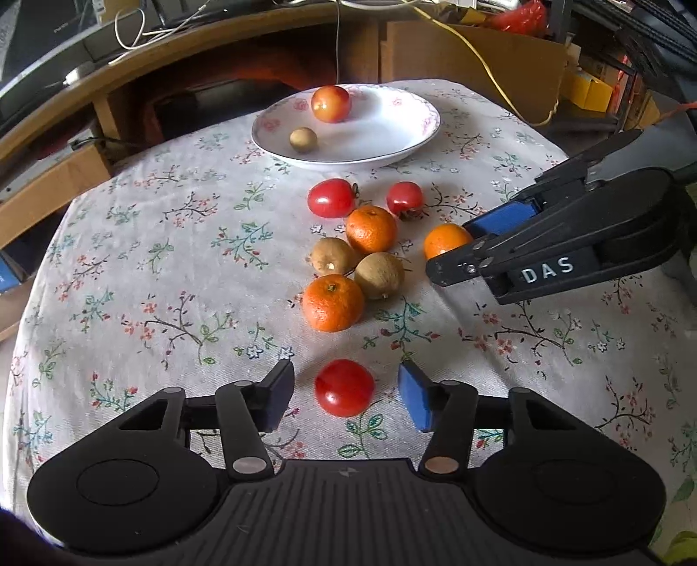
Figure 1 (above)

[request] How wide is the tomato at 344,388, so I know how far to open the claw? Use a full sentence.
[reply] To fit around the tomato at 344,388, the fingers should spread 2.7 centimeters.
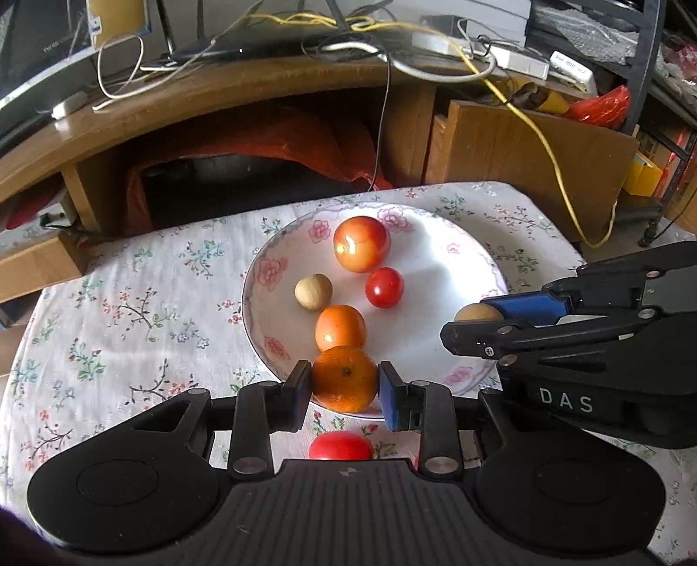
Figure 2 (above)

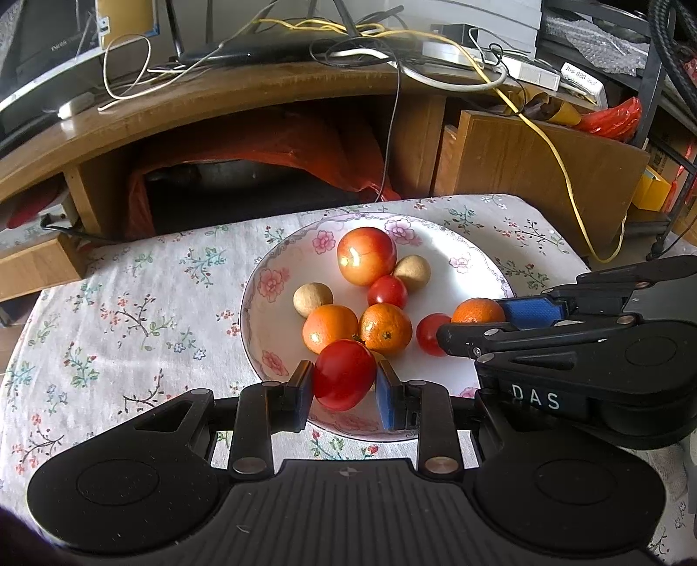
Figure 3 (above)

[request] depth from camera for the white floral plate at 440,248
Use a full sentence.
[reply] The depth at the white floral plate at 440,248 is 24.6 centimeters.
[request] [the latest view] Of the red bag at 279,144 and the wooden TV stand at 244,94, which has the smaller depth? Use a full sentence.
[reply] In the comparison between the red bag at 279,144 and the wooden TV stand at 244,94, the closer to the camera is the wooden TV stand.
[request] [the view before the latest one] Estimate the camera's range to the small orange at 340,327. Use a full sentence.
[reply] Relative to the camera, the small orange at 340,327 sits at a depth of 18.6 centimeters.
